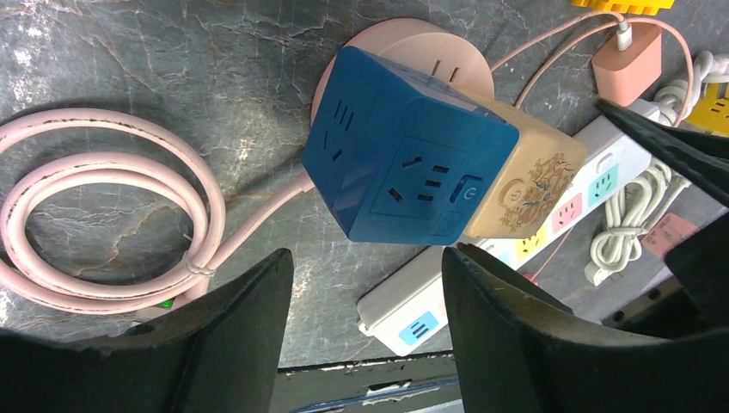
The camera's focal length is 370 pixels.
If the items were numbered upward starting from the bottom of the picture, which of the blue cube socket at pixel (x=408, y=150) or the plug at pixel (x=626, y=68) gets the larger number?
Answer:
the plug
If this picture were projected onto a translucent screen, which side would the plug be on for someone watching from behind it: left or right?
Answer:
left
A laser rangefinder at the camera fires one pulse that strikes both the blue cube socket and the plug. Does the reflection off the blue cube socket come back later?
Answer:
no
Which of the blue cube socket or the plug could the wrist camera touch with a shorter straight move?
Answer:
the blue cube socket
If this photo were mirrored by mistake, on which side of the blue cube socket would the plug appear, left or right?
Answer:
left
